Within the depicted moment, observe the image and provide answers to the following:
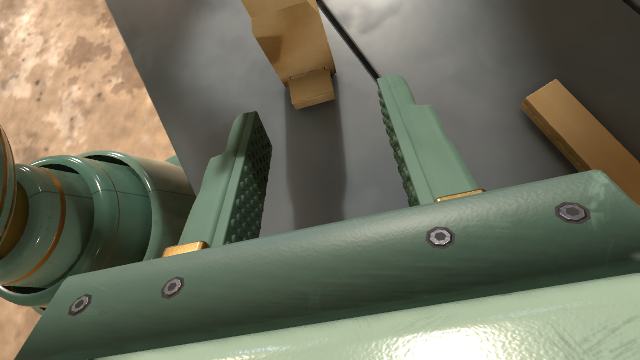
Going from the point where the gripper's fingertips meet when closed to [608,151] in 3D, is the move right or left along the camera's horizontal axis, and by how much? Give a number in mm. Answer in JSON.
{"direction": "right", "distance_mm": 142}

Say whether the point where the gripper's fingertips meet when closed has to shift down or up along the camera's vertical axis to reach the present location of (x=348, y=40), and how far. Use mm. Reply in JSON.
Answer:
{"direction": "up", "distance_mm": 66}

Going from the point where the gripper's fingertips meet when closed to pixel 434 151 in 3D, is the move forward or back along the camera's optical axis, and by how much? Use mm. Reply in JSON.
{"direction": "back", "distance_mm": 55}

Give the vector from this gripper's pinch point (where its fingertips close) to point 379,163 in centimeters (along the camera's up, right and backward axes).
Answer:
(-1.8, 3.5, -5.6)

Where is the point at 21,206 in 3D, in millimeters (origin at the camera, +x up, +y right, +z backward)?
(-35, -399, -467)

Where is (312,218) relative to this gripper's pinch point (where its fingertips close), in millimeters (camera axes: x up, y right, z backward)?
(-51, -5, -56)

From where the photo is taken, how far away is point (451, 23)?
8.59 inches

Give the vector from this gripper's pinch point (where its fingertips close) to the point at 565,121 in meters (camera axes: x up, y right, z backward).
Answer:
(0.002, 0.126, -0.030)

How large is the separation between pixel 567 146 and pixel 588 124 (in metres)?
0.015

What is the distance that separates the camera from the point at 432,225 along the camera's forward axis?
0.202 ft

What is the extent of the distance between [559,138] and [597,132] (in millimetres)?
17

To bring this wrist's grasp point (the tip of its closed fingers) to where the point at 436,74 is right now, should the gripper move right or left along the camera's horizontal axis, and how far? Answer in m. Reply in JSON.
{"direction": "right", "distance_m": 0.070}

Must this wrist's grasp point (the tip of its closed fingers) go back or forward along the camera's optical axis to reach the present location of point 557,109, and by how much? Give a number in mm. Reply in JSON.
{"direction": "forward", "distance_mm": 32}

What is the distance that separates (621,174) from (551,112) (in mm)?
43

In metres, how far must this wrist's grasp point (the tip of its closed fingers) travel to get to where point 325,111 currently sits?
0.073

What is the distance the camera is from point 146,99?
1341mm

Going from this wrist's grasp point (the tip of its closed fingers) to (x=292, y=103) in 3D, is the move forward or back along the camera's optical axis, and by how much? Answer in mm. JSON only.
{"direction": "forward", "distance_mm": 67}

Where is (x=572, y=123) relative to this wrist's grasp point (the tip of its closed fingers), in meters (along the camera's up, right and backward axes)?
(0.001, 0.129, -0.029)

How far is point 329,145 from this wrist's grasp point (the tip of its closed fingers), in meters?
0.066

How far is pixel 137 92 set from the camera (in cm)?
135.8
